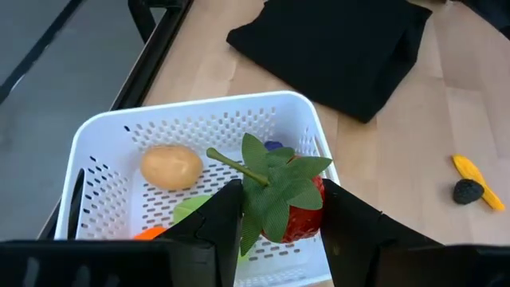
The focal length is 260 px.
Confirm or deny: the potato at <170, 166> is wider than 80 millimeters. (Y/N)
N.
Would you say the potato at <170, 166> or the leafy red strawberry at <299, 209> is farther from the camera? Reply in plain English.
Depth comparison of the potato at <170, 166> and the leafy red strawberry at <299, 209>: the farther is the potato.
Distance of the white tub at <119, 131> from the lens (mm)? Reply in plain English.
The white tub at <119, 131> appears at a camera distance of 225 millimeters.
